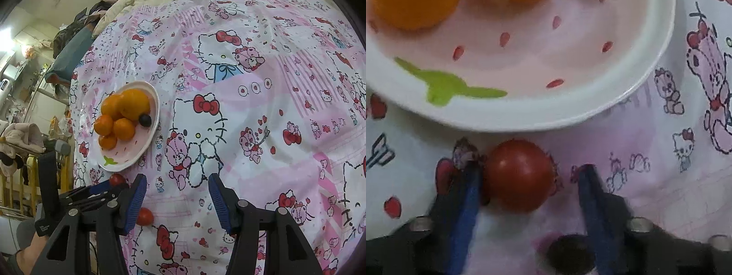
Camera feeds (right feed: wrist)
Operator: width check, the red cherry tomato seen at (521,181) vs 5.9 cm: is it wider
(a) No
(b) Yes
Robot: (a)
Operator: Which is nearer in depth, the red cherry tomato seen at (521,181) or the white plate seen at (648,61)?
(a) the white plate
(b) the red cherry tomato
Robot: (b)
